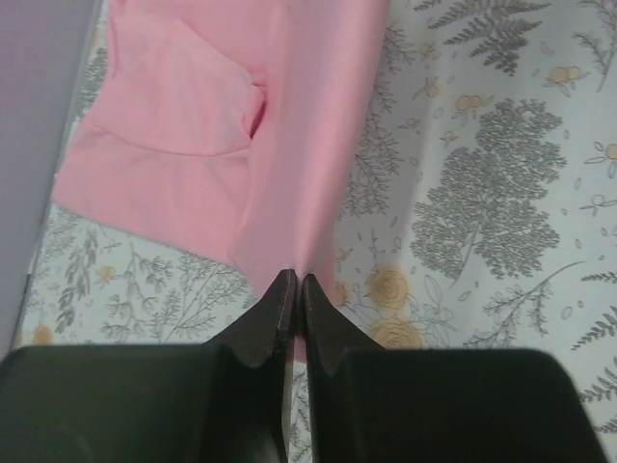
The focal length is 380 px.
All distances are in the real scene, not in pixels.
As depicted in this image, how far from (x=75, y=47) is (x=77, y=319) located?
28.9 centimetres

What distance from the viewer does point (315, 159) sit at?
0.157 m

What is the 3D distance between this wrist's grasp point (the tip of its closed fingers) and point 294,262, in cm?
0.7

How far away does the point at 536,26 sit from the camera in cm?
25.4

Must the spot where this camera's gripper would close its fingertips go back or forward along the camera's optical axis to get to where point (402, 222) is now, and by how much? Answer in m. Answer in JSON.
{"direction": "forward", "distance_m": 0.122}

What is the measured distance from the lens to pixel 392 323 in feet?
0.876

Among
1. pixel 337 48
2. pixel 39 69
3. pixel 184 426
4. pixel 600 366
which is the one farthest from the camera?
pixel 39 69

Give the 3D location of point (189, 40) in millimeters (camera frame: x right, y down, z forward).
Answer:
(-101, -176, 339)

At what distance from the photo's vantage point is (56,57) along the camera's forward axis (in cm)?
39.1

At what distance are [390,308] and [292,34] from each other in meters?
0.225

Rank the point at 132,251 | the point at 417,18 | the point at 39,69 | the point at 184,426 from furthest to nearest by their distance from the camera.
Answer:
the point at 39,69, the point at 132,251, the point at 417,18, the point at 184,426

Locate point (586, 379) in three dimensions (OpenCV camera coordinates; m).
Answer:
(0.173, 0.087, 0.226)

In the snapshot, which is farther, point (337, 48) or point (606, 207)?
point (606, 207)

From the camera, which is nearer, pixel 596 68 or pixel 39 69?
pixel 596 68

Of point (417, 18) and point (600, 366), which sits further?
point (417, 18)

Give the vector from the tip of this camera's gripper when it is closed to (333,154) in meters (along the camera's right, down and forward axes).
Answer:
(0.015, -0.051, 0.008)

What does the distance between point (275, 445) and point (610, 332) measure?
245 millimetres

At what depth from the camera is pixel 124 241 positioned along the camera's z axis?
0.355 meters

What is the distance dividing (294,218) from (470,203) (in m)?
0.156

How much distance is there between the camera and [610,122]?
235 millimetres

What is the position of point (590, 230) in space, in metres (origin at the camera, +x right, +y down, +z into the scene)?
(0.180, -0.003, 0.232)

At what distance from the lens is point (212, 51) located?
32.5 cm

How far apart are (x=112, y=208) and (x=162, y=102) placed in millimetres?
112

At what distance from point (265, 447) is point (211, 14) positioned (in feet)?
1.184

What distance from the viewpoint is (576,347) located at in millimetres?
229

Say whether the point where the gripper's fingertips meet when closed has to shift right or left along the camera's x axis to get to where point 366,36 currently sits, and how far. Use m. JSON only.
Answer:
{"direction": "right", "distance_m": 0.030}

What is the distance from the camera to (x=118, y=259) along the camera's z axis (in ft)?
1.166
